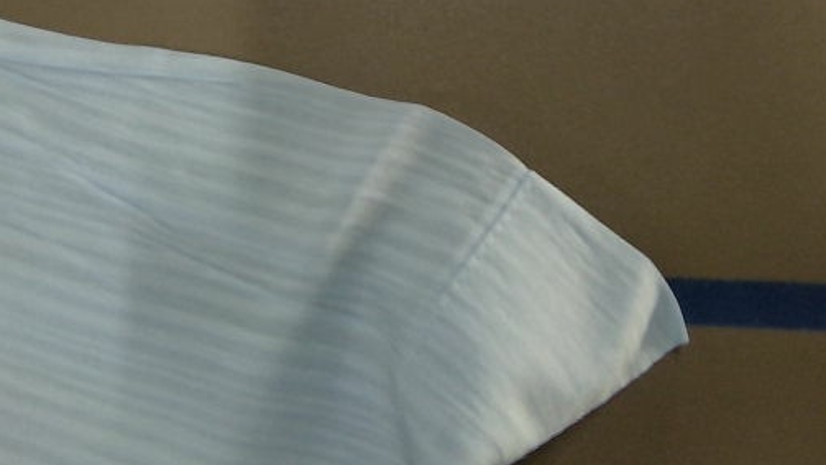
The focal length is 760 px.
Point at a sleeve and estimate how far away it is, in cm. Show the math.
Pixel: (555, 313)
Edges: (402, 415), (624, 242)
Size in the image = √((624 − 402)² + (415 − 242)²) = 281 px
True size ≈ 5.9 cm
Depth = focal length × true size / size in the image = 760 × 5.9 / 281 = 16.0 cm
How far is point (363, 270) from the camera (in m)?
0.17
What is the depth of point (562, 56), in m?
0.17
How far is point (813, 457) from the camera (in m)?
0.16
